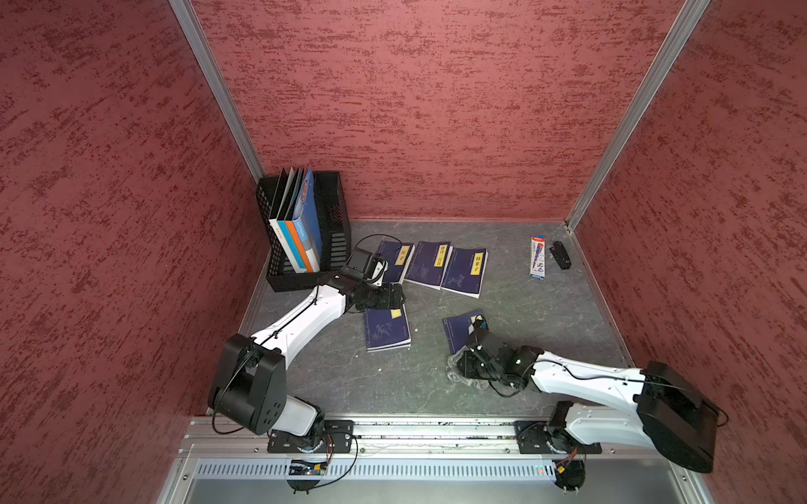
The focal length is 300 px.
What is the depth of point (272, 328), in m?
0.49
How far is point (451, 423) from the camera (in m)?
0.79
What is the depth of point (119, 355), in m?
0.58
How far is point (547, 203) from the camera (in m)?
1.19
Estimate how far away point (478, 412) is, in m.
0.80
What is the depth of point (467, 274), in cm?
106.1
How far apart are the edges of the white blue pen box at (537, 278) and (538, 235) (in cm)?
18.7
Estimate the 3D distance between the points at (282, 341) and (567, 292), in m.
0.92
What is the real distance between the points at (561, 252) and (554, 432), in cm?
62.1
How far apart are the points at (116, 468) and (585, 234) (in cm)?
146.5
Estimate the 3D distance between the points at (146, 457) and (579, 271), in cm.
130.4
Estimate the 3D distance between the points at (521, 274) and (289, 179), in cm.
82.8
